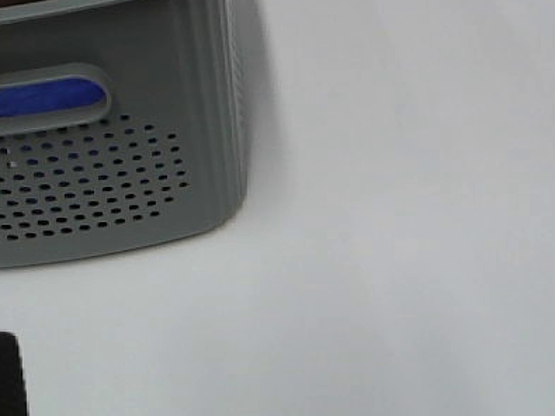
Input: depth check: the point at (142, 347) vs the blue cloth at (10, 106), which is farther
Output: The point at (142, 347)
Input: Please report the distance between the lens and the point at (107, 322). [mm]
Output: About 419 millimetres
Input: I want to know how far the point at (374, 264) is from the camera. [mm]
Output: About 433 millimetres
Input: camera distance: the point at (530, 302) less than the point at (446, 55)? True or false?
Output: True
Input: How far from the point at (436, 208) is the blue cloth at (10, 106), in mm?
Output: About 267 millimetres
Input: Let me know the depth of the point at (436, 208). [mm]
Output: About 458 millimetres
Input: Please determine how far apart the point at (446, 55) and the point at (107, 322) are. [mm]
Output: About 337 millimetres
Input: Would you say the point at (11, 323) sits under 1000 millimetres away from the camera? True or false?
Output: True
